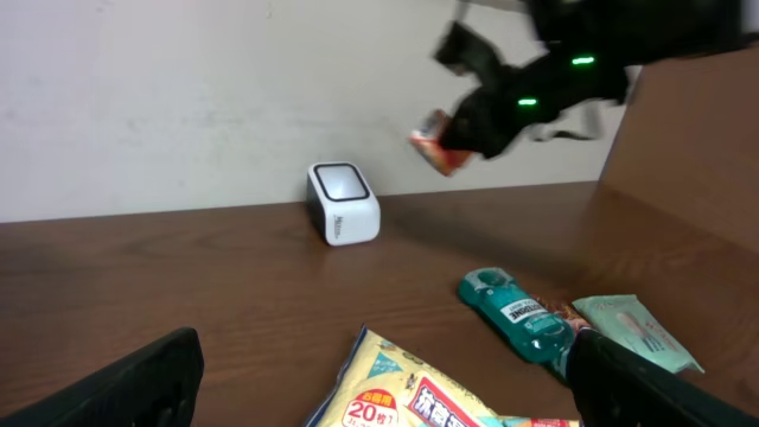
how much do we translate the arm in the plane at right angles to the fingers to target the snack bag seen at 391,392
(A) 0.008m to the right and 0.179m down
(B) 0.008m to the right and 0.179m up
(A) 0.008m to the right and 0.179m down
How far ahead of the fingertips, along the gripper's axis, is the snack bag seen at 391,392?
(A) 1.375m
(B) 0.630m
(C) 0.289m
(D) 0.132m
(D) 0.132m
